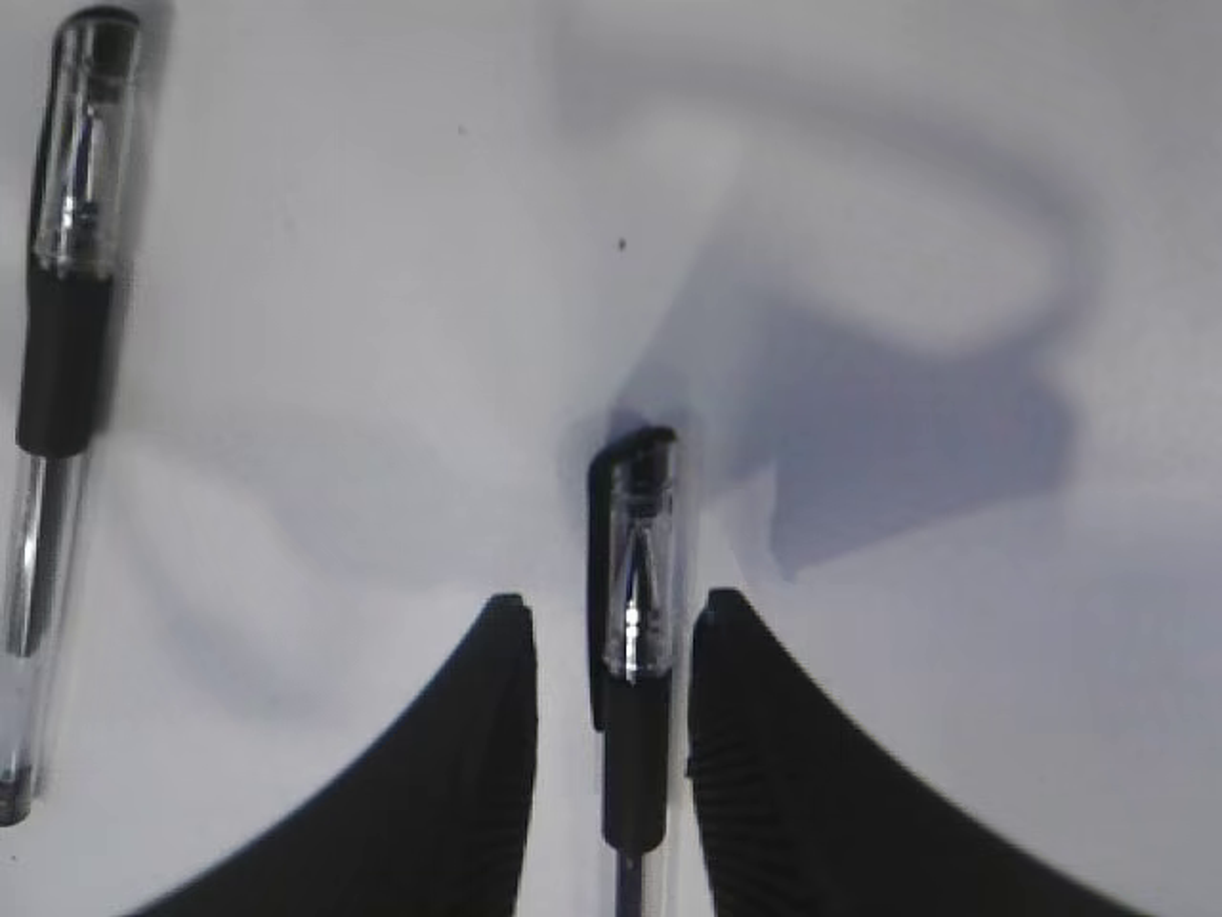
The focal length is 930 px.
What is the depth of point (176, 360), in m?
0.148
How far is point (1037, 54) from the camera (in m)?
0.108
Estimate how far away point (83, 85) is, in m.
0.130
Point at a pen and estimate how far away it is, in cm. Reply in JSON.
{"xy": [634, 535], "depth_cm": 13.6}
